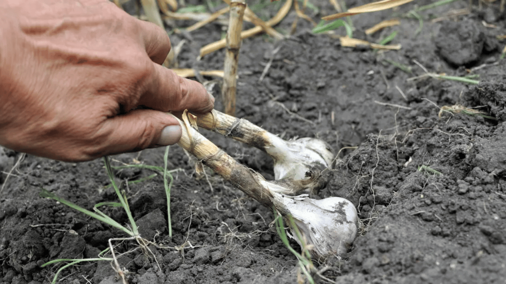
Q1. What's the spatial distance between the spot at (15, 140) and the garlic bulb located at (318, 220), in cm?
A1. Approximately 18.6 centimetres.

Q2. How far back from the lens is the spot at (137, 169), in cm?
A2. The spot at (137, 169) sits about 45.6 centimetres away.

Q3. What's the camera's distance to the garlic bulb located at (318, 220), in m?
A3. The camera is 0.378 metres from the garlic bulb located at (318, 220).

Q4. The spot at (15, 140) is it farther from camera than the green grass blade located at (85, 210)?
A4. no

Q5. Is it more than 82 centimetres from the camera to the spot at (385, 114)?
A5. no

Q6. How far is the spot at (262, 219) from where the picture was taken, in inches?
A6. The camera is 16.5 inches from the spot at (262, 219).

